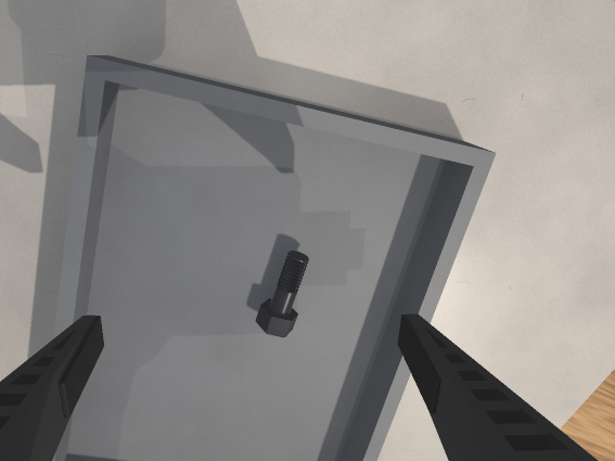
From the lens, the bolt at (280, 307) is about 16.1 centimeters away.
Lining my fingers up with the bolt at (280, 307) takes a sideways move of 0.9 centimeters to the right.
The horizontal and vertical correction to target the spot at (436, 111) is 6.3 centimeters to the right and 4.5 centimeters up.
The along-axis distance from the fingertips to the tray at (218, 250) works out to 5.2 centimeters.
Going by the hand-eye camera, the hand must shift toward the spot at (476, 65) up.
